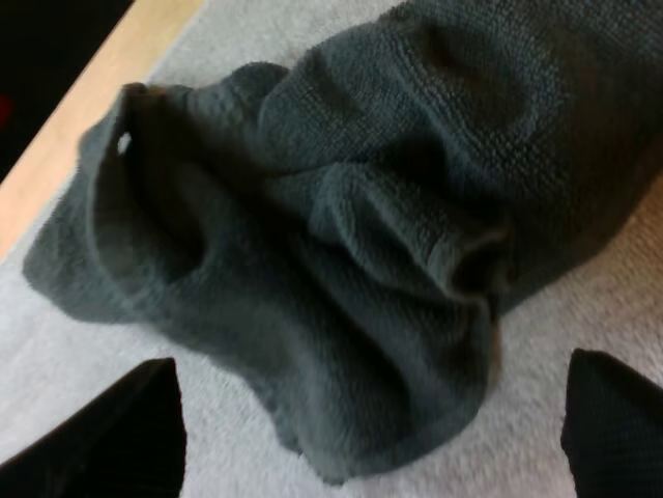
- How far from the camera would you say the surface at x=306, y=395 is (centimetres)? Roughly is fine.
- roughly 23 cm
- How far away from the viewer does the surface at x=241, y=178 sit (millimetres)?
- roughly 236 mm
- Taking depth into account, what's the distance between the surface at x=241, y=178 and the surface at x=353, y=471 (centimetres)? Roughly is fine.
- roughly 11 cm
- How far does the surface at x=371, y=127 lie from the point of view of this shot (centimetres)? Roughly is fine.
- roughly 20 cm
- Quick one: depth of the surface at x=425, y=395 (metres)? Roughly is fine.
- roughly 0.21 m
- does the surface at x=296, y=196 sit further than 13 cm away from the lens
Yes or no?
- yes
